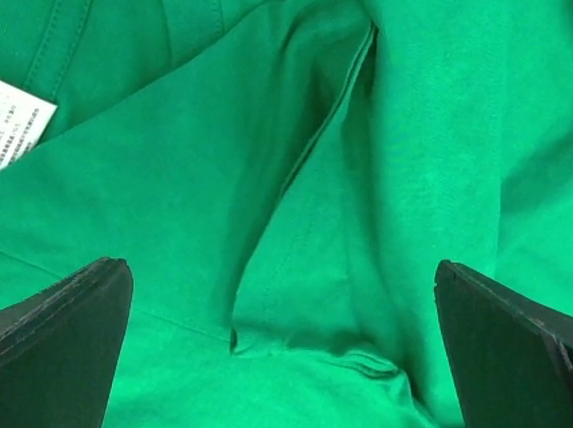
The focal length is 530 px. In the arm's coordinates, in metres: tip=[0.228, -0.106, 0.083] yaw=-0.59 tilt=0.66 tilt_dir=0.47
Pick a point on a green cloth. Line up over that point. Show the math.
Green cloth: pixel (324, 92)
Going straight down, the gripper lands at: (224, 210)
Gap right in the picture ≈ 0.036 m
Gap up in the picture ≈ 0.045 m
Picture right, in the arm's axes = (cos(yaw), sin(yaw)) = (cos(-0.59), sin(-0.59)) = (0.831, -0.556)
Picture up, in the arm's axes = (-sin(yaw), cos(yaw)) = (0.556, 0.831)
Move = gap right × picture right + gap up × picture up = 0.036 × (0.831, -0.556) + 0.045 × (0.556, 0.831) = (0.055, 0.017) m
Goal = tip + move = (0.228, -0.106) + (0.055, 0.017) = (0.283, -0.089) m
Distance to move = √(0.055² + 0.017²) = 0.058 m
Lined up already (within 0.02 m)? 0.058 ≥ 0.02, so no
